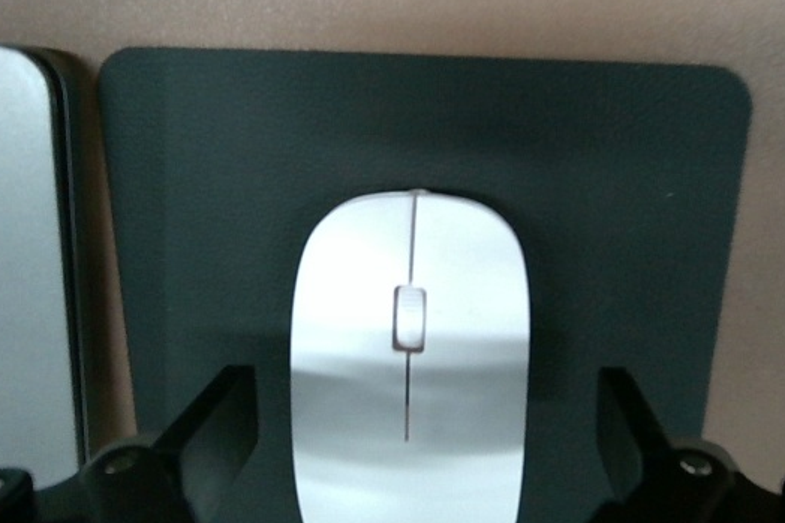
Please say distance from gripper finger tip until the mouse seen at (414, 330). My estimate: 3.5cm.
